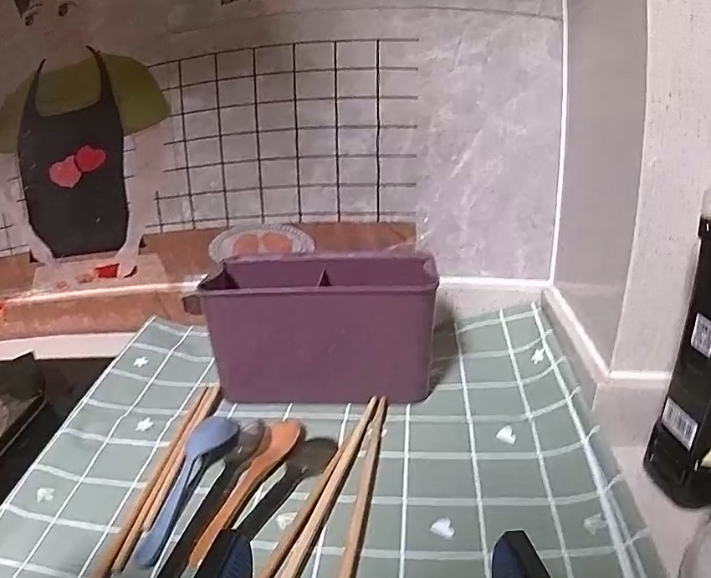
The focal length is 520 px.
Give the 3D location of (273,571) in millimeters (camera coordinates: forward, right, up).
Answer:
(257, -49, -157)

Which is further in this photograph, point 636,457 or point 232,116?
point 232,116

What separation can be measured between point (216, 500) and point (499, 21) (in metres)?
0.491

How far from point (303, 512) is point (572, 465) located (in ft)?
0.627

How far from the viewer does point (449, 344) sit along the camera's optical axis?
51.4 centimetres

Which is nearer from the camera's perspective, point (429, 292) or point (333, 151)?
point (429, 292)

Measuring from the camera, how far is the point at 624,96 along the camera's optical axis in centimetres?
32.4

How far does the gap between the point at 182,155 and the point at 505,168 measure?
336mm

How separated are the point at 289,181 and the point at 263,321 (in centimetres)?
19.1

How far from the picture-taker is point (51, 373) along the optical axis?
497 mm

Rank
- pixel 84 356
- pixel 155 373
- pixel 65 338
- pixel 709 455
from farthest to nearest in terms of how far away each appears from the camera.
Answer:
1. pixel 65 338
2. pixel 84 356
3. pixel 155 373
4. pixel 709 455

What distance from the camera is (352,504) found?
0.313m

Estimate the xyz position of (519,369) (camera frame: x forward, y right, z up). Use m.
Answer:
(0.449, 0.149, -0.069)

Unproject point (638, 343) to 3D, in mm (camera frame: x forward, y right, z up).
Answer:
(344, 211, -32)

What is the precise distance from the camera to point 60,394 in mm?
454

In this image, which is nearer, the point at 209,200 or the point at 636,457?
the point at 636,457

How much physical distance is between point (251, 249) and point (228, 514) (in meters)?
0.323

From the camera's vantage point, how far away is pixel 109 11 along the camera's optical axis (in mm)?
473

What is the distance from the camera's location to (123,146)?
1.737ft

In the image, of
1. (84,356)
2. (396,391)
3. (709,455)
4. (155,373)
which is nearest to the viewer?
(709,455)

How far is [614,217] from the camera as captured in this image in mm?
356

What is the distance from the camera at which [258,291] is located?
1.280 feet

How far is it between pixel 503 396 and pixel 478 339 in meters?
0.099
